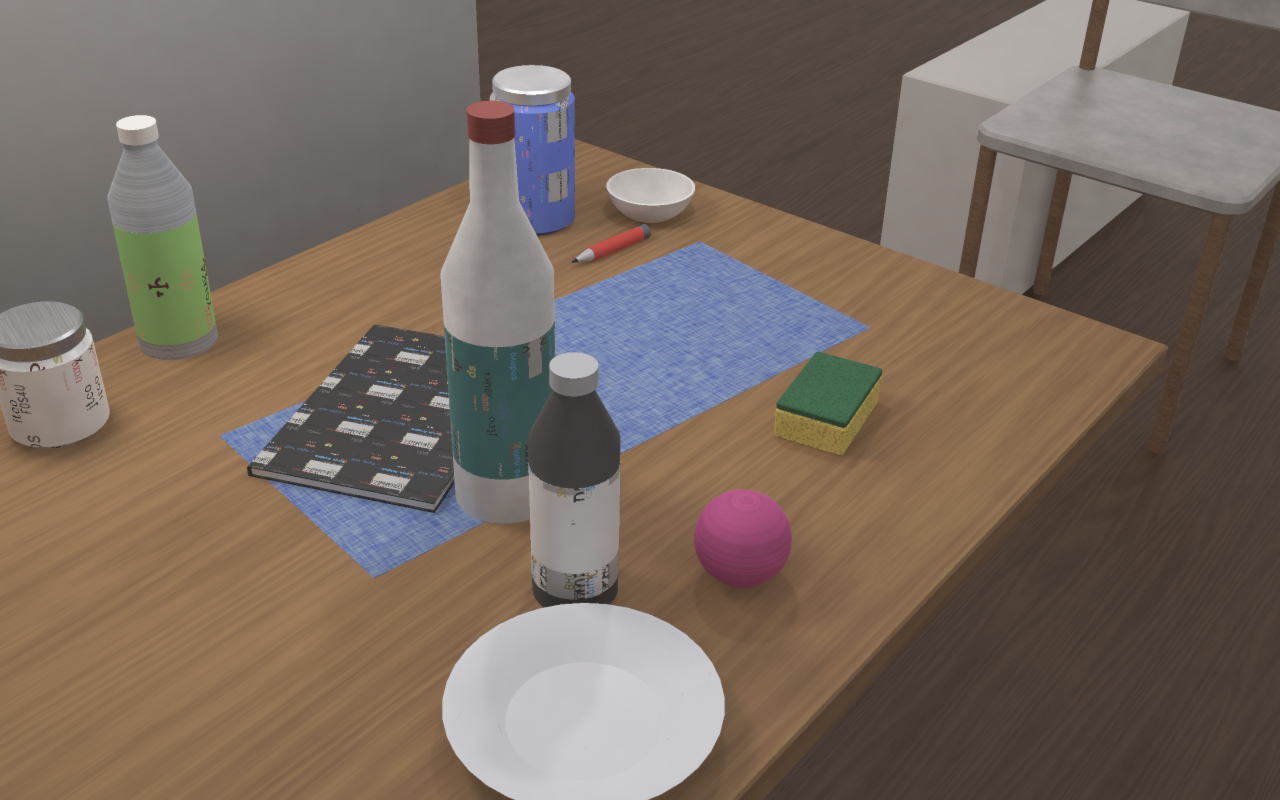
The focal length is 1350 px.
the plate at (583, 705) camera distance - 829mm
true distance the spot at pixel (544, 126) to the plate at (583, 705) - 652mm
the jar at (542, 142) distance from lens - 1305mm
the spot at pixel (813, 582) depth estimate - 934mm
estimated depth of the ball at (742, 538) - 887mm
the jar at (542, 142) / the spot at pixel (1227, 323) distance - 1781mm
